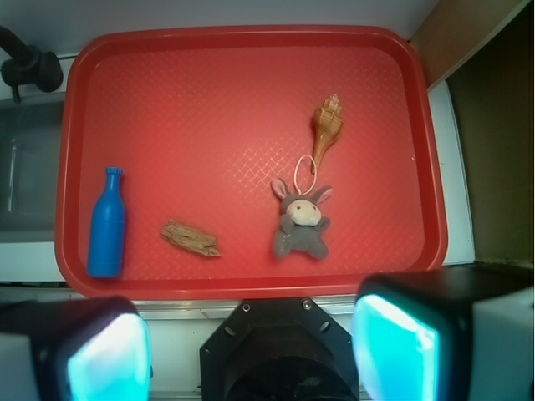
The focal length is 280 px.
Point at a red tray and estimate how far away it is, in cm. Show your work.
Position in the image: (251, 100)
Opposite edges: (60, 165), (437, 161)
Apparent size = √((437 - 60)² + (165 - 161)²) = 377 px
True size ≈ 42.7 cm
Depth = focal length · true size / apparent size = 280 · 42.7 / 377 = 31.7 cm
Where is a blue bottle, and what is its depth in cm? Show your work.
Position in the image: (109, 225)
Opposite edges: (103, 278), (112, 167)
Apparent size = √((112 - 103)² + (278 - 167)²) = 111 px
True size ≈ 11.4 cm
Depth = focal length · true size / apparent size = 280 · 11.4 / 111 = 28.8 cm
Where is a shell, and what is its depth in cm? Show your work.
Position in the image: (328, 124)
Opposite edges: (314, 131), (340, 131)
Apparent size = 340 - 314 = 26 px
True size ≈ 2.9 cm
Depth = focal length · true size / apparent size = 280 · 2.9 / 26 = 31.2 cm
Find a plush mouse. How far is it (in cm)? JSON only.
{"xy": [301, 226], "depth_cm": 28.2}
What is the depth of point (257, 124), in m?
0.317
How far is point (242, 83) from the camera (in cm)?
32.3
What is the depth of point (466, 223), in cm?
32.1
